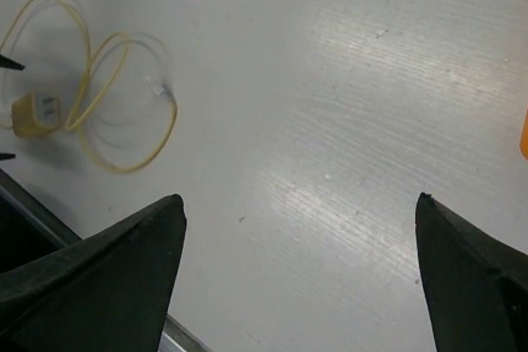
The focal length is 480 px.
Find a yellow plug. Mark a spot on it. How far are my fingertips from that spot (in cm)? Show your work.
Where the fingertips would meet: at (297, 207), depth ~ 14.9 cm
Yellow plug: at (33, 112), depth ~ 49.2 cm
Ahead = object depth - fingertip depth = 49.2 - 14.9 = 34.3 cm
Right of the fingertips ~ -28.4 cm
Down from the fingertips ~ -5.4 cm
Straight-line distance = sqrt(ahead**2 + right**2 + down**2) = sqrt(34.3**2 + (-28.4)**2 + (-5.4)**2) = 44.9 cm
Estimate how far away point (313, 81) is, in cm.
36.0
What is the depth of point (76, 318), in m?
0.09
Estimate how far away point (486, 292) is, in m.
0.08
